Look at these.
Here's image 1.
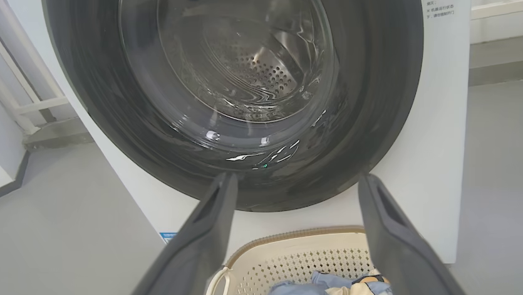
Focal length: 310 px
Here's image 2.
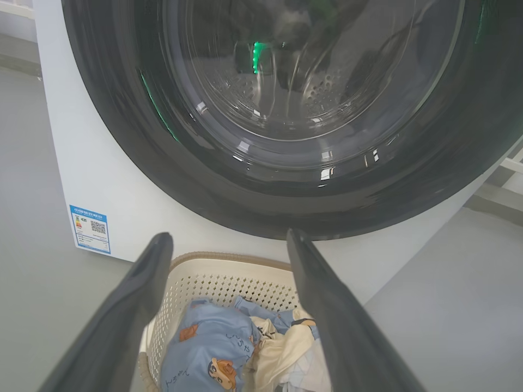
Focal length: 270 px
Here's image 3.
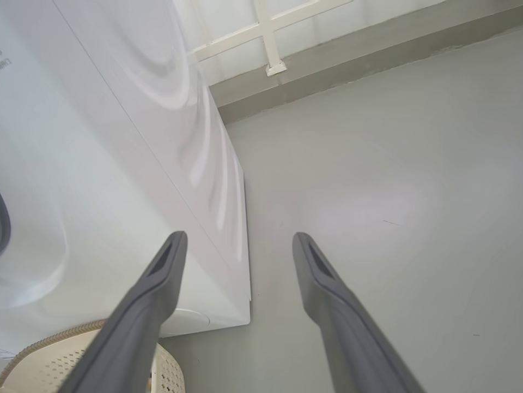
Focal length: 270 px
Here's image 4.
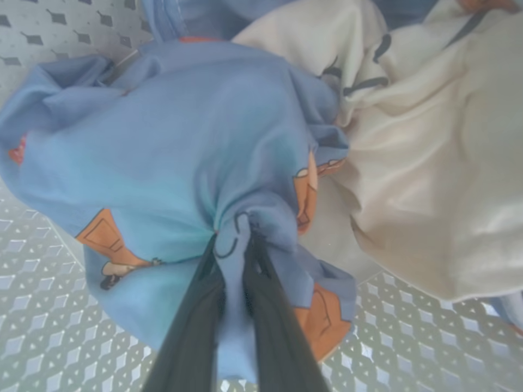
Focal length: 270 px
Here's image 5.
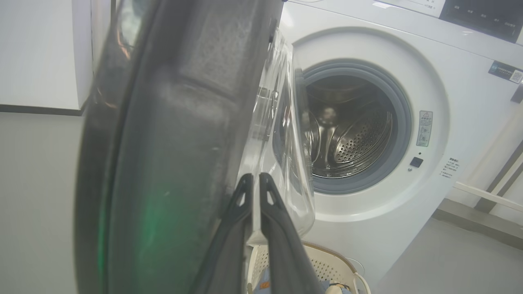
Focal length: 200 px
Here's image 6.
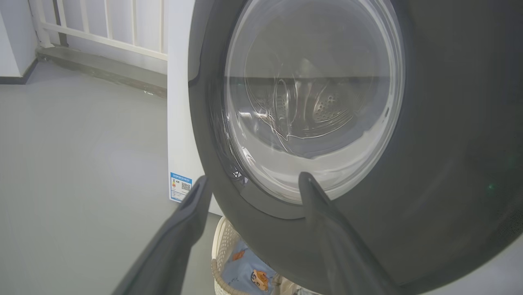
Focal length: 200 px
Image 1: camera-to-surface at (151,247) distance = 0.86 m.
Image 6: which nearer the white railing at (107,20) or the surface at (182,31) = The surface at (182,31).
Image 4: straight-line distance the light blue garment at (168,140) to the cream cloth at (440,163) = 0.10 m.
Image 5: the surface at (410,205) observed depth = 0.50 m.
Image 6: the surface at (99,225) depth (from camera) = 0.54 m.
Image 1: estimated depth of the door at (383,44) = 0.32 m.
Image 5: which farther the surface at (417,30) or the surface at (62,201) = The surface at (62,201).
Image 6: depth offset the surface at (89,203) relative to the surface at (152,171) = -0.18 m.
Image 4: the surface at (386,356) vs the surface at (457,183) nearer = The surface at (457,183).
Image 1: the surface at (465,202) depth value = 0.66 m.
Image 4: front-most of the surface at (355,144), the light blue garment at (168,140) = The light blue garment at (168,140).
